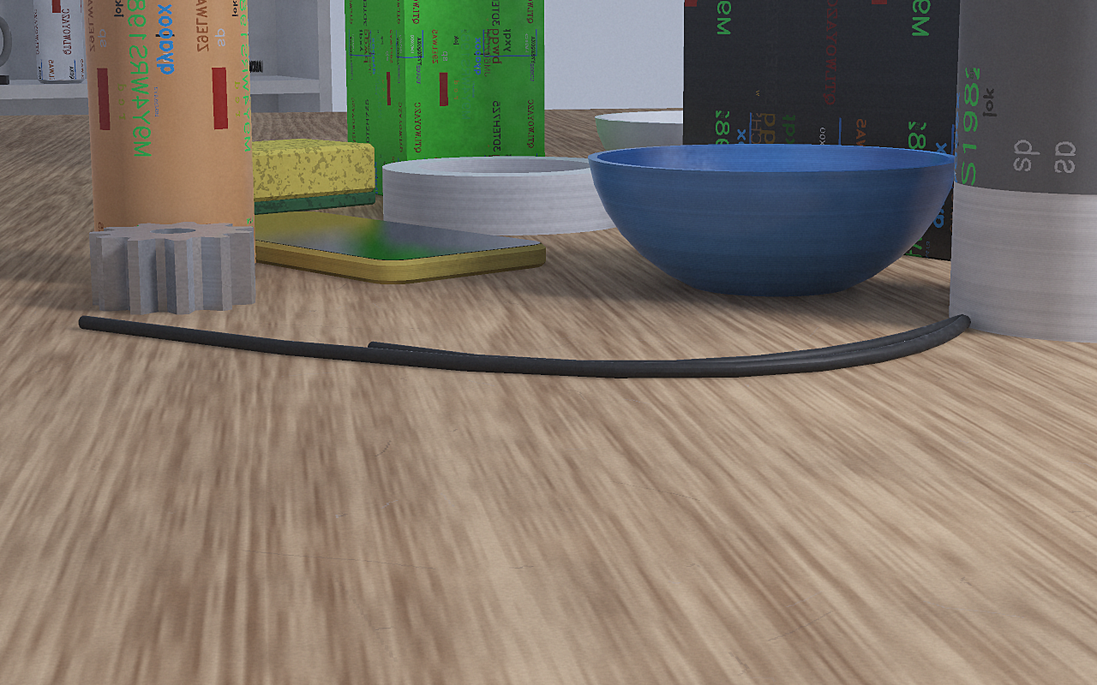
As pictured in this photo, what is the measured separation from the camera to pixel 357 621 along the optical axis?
10.36 inches

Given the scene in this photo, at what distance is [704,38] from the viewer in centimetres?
73.8

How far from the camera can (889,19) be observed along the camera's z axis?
65.7cm

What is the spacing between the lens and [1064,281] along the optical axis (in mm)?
485

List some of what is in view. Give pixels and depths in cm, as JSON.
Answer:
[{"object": "phone", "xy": [386, 248], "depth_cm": 62.4}, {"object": "bowl", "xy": [772, 211], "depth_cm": 53.2}]

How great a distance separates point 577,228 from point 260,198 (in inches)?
6.21

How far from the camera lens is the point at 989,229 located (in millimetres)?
498

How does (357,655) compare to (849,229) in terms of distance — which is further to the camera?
(849,229)

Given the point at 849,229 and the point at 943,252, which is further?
the point at 943,252

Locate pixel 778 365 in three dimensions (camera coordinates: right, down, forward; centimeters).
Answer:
(5.6, 0.6, 44.1)

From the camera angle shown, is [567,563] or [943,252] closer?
[567,563]

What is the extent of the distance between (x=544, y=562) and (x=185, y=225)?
31.1 cm

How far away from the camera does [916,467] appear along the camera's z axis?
0.352m

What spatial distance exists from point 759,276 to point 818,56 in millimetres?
166

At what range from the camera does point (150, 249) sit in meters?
0.537

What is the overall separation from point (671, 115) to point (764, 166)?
31.4 cm

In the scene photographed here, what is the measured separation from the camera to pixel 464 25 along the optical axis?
86.3 cm

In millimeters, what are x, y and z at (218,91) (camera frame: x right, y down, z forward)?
(-107, -82, 583)
